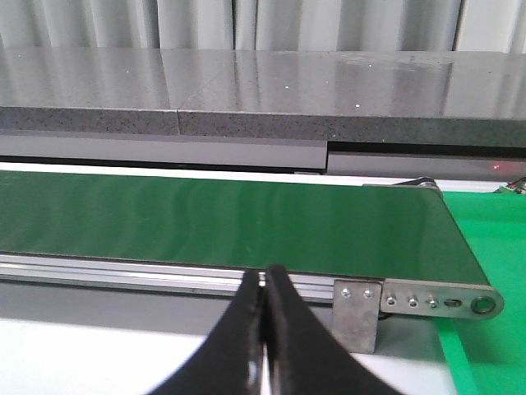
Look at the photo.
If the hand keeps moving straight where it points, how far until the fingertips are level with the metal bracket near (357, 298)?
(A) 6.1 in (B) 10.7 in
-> (A) 6.1 in
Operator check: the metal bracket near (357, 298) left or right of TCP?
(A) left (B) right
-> (B) right
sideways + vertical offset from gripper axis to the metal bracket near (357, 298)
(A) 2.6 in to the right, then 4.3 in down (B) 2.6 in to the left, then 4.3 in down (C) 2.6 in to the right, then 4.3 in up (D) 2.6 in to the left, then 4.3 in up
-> (A) 2.6 in to the right, then 4.3 in down
